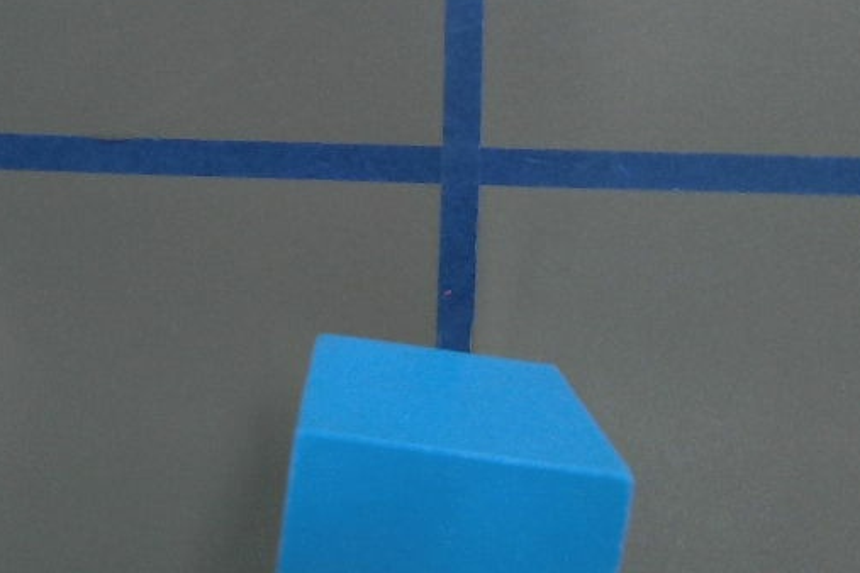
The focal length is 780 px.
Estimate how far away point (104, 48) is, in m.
0.21
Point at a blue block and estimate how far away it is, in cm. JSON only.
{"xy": [457, 475], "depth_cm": 11.7}
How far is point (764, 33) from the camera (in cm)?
20.0
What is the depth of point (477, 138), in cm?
20.6
